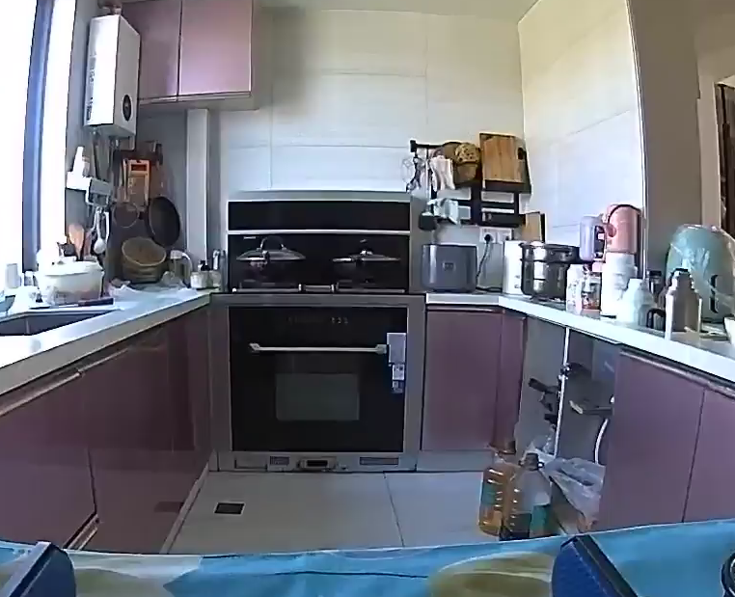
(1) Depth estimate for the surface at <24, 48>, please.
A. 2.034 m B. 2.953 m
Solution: A.
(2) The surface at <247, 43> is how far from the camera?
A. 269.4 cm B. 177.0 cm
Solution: A.
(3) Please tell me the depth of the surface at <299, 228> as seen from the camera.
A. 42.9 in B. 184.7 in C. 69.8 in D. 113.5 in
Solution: D.
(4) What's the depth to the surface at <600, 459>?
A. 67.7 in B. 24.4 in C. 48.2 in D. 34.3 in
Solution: A.
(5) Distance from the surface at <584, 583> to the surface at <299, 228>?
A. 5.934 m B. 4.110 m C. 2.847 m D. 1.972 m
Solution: C.
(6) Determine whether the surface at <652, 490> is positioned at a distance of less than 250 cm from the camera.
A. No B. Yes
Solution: B.
